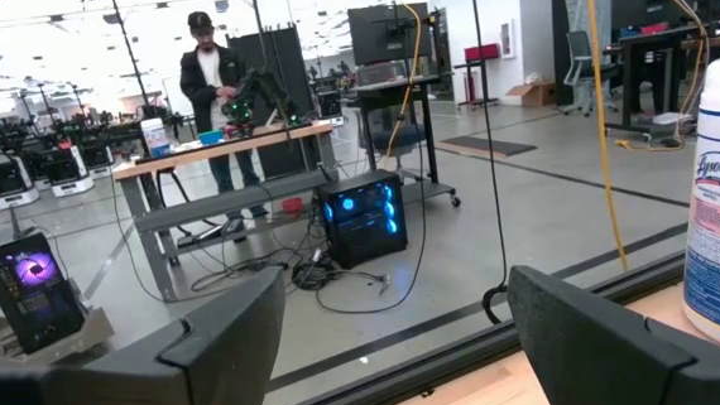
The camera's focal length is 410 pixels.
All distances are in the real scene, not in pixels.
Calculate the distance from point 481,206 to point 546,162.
0.87 m or so.
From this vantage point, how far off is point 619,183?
2.52 m, roughly.
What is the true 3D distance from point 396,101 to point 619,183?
My estimate is 1.47 m.
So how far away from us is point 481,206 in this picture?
I'd estimate 2.59 m.
